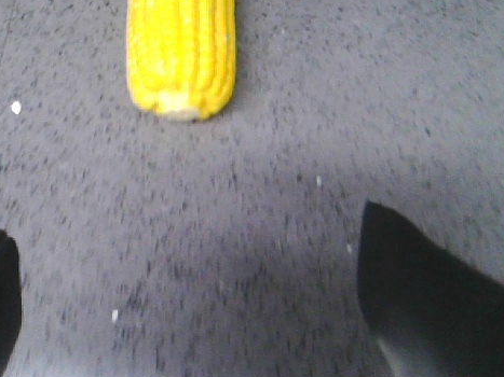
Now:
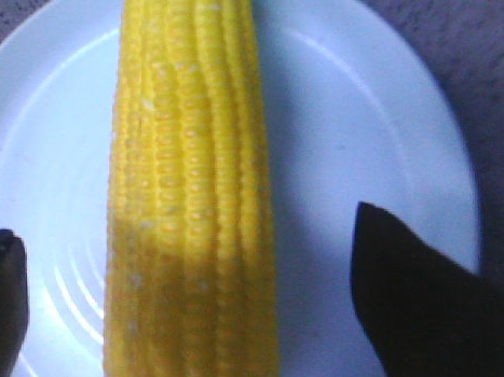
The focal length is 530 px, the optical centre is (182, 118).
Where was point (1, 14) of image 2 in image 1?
out of view
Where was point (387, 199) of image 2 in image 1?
out of view
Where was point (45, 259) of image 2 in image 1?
out of view
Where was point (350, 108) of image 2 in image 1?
out of view
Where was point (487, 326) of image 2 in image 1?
on the gripper
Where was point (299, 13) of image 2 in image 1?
out of view
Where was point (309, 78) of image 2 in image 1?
out of view
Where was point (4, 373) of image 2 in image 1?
on the gripper
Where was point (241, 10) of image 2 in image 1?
out of view
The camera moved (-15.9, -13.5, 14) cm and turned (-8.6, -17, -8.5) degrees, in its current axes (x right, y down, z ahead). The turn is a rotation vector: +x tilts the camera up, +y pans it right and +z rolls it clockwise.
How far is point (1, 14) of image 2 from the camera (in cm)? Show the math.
Match in image 1: out of view, so can't triangulate
Estimated depth ≈ 22.7 cm
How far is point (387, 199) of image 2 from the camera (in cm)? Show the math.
Match in image 1: out of view, so can't triangulate
Estimated depth ≈ 16.9 cm
